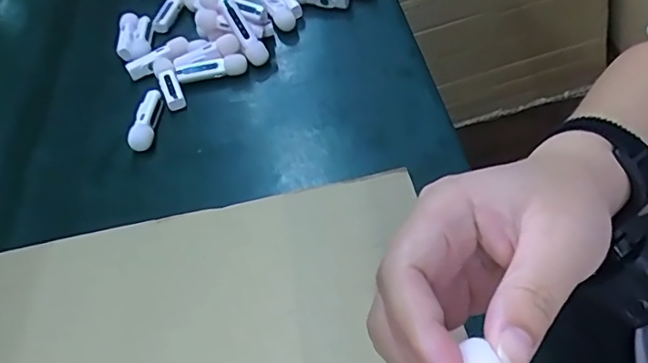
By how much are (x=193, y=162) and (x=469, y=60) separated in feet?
1.485

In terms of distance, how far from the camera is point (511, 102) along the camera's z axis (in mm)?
783

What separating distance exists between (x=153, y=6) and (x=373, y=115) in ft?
1.066

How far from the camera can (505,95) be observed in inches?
30.60

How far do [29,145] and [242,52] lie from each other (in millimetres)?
206

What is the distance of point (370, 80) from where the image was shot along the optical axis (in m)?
0.490

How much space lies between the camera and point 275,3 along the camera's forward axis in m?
0.556

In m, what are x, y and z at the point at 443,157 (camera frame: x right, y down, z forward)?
(0.091, -0.018, 0.412)

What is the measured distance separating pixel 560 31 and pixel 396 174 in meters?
0.499

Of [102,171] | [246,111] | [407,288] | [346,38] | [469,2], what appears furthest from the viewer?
[469,2]

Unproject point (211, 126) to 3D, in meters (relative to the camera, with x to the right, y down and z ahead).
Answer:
(-0.098, -0.048, 0.474)

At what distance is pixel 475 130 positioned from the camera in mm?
547

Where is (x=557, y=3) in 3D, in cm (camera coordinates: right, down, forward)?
(31.0, -23.7, 71.7)

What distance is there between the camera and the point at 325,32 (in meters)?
0.550

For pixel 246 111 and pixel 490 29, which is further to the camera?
pixel 490 29

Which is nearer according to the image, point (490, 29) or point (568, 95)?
point (568, 95)

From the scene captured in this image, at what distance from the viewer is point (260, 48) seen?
512mm

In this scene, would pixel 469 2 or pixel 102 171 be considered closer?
pixel 102 171

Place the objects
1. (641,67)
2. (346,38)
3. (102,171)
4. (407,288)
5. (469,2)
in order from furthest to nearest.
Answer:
(469,2), (346,38), (102,171), (641,67), (407,288)

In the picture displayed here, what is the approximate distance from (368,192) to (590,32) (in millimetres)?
547

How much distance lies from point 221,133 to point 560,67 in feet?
1.751

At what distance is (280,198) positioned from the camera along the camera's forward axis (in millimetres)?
378

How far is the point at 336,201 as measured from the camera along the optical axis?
37.6cm
